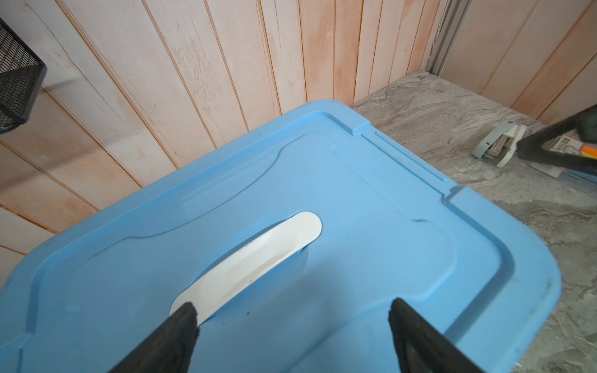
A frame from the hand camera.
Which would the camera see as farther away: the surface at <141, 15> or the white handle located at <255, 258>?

surface at <141, 15>

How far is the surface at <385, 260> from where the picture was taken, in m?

0.138

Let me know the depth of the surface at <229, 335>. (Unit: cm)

12.4

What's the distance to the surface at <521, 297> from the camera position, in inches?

4.6

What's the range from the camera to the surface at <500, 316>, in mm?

114

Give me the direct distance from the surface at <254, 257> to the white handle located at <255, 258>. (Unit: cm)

0.1

